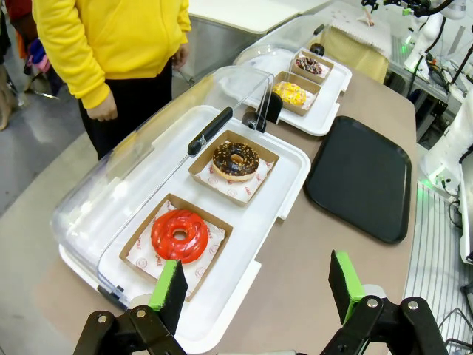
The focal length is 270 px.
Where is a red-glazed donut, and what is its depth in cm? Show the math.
Location: (188, 249)
Edge pixels: (152, 229), (207, 242)
Size in pixels = √((207 − 152)² + (242 − 229)²) = 57 px
Physical size ≈ 8.9 cm
Distance = focal length × physical size / size in pixels = 270 × 8.9 / 57 = 42.2 cm
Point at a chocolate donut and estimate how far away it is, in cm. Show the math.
Location: (235, 160)
Edge pixels: (213, 161), (258, 161)
Size in pixels = 258 − 213 = 45 px
Physical size ≈ 9.0 cm
Distance = focal length × physical size / size in pixels = 270 × 9.0 / 45 = 54.0 cm
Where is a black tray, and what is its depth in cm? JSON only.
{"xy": [358, 180], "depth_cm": 58.6}
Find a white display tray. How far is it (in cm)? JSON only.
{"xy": [205, 316], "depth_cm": 36.6}
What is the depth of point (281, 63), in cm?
53.8
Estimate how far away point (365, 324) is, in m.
0.076
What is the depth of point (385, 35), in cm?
150.9
